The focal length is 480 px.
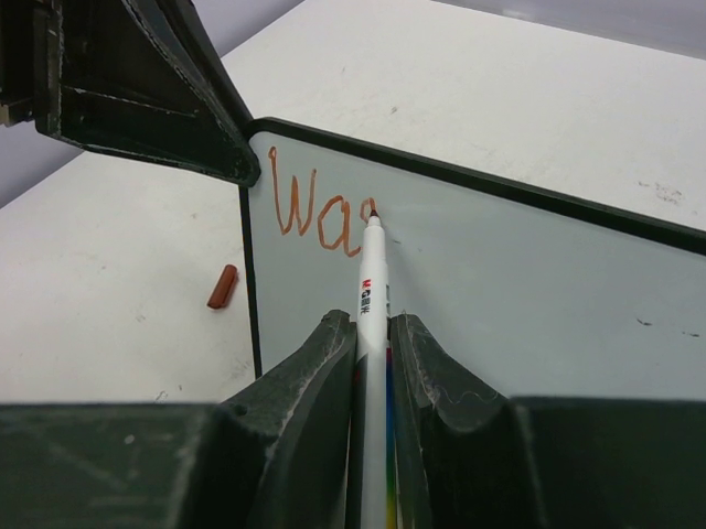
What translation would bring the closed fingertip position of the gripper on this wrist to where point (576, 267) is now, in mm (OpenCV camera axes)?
(66, -17, 2)

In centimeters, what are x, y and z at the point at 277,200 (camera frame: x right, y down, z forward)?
(-3.4, -2.9, 22.1)

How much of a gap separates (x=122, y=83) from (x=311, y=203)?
0.090 m

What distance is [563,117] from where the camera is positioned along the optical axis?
47.2 cm

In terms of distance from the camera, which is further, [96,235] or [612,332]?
[96,235]

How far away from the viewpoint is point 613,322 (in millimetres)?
151

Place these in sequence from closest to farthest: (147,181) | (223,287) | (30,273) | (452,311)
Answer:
(452,311), (223,287), (30,273), (147,181)

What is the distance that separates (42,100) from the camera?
194 millimetres

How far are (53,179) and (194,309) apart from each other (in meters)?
0.311

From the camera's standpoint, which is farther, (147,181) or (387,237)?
(147,181)

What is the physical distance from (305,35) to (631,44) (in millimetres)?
427

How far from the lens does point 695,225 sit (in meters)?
0.364

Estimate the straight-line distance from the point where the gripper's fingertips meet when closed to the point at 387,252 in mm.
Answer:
53

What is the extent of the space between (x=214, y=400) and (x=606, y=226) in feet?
1.021

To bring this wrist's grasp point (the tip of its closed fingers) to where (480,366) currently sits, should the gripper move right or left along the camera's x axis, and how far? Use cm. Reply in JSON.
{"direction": "right", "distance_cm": 4.5}

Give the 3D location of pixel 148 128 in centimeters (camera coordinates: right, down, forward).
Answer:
(-8.7, -5.8, 20.8)

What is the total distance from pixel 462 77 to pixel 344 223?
41.7cm

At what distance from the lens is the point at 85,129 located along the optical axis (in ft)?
0.675

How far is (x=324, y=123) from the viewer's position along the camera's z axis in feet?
1.794

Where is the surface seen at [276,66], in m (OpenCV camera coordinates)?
(-0.101, -0.264, 0.644)

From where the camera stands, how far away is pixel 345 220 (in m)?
0.203

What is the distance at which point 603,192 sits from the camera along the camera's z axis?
0.404 metres

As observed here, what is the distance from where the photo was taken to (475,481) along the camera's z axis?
41 mm

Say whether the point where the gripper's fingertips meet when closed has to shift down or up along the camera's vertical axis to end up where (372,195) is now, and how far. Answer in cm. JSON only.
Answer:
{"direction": "up", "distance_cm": 4.5}

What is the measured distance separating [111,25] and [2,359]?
1.226ft

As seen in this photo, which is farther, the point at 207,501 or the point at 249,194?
the point at 249,194

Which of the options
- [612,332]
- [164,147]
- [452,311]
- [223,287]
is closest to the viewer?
[612,332]
